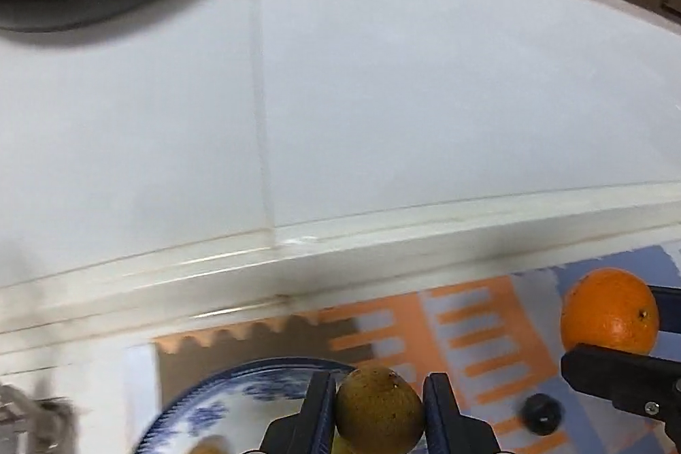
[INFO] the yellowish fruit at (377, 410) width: 1.0 inches
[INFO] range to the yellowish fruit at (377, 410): 4.1 inches
